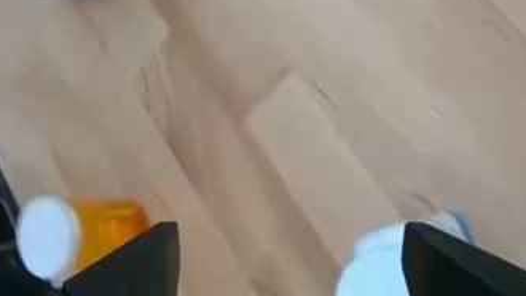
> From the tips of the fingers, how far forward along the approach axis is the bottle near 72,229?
Around 150 mm
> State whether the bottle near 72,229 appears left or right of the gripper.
Left
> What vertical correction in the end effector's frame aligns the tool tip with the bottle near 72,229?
Down 81 mm
